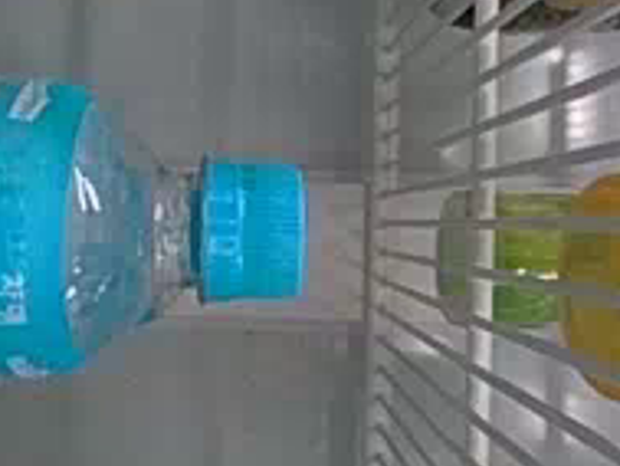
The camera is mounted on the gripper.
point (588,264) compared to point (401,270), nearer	point (588,264)
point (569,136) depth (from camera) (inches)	18.4
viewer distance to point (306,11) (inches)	17.2
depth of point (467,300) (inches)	10.7
